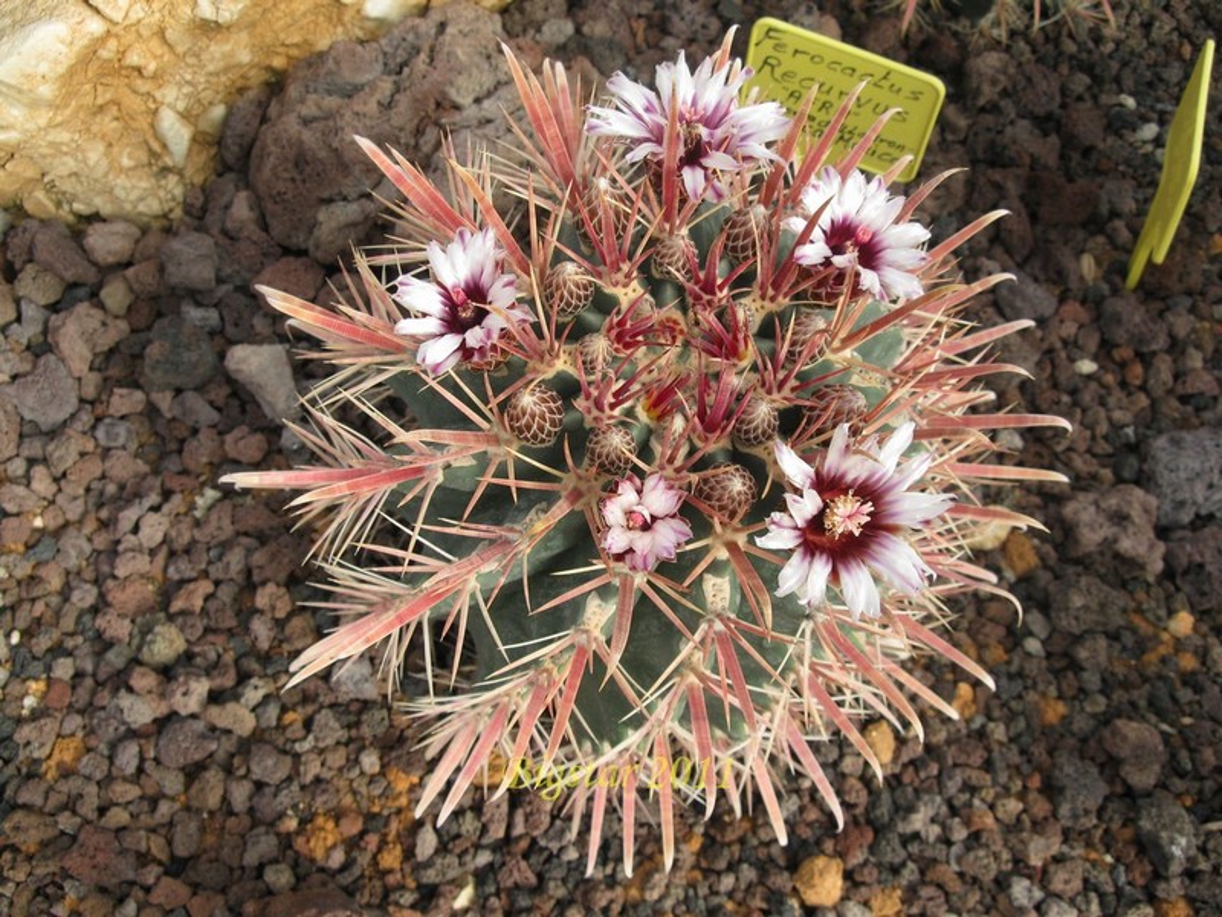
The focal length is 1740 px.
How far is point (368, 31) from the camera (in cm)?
63.2
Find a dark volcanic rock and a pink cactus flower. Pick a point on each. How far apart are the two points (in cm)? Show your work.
Dark volcanic rock: at (1115, 526), depth ≈ 61.4 cm
Pink cactus flower: at (697, 123), depth ≈ 47.1 cm
Offset across the image ≈ 19.2 cm
Depth offset = 61.4 - 47.1 = 14.3 cm
Total distance = √(offset across the image² + depth offset²) = √(19.2² + 14.3²) = 23.9 cm
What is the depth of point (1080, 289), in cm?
67.7
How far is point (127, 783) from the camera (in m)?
0.548
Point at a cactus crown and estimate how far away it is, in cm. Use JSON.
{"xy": [651, 447], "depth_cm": 46.4}
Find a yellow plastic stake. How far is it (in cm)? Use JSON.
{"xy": [1176, 173], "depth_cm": 58.8}
